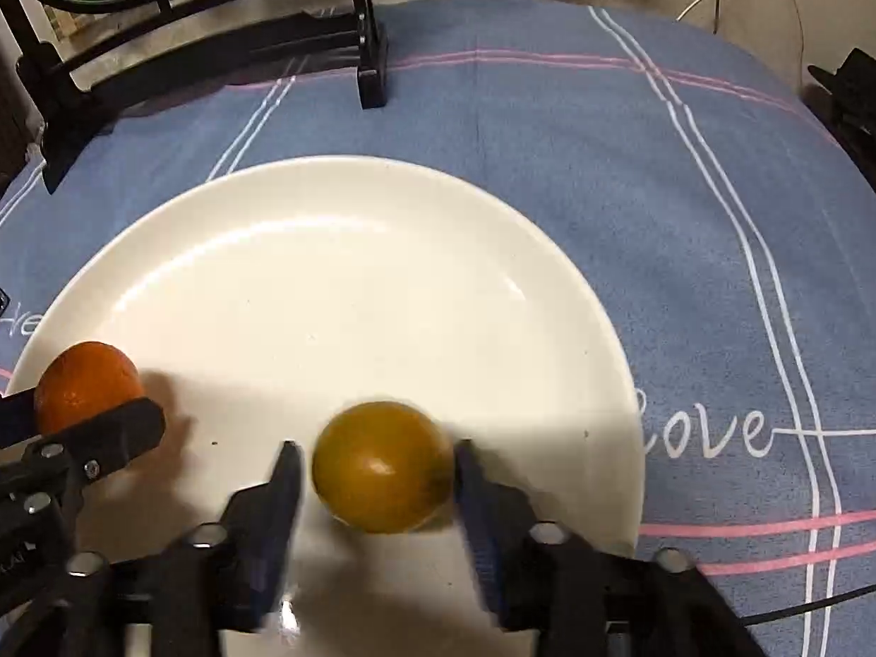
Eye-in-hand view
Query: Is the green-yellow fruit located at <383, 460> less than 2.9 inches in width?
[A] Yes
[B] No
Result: A
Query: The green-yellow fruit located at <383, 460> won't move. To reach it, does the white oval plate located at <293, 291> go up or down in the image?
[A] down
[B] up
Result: A
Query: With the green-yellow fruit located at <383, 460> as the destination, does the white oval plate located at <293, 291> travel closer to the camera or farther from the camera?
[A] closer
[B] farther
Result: A
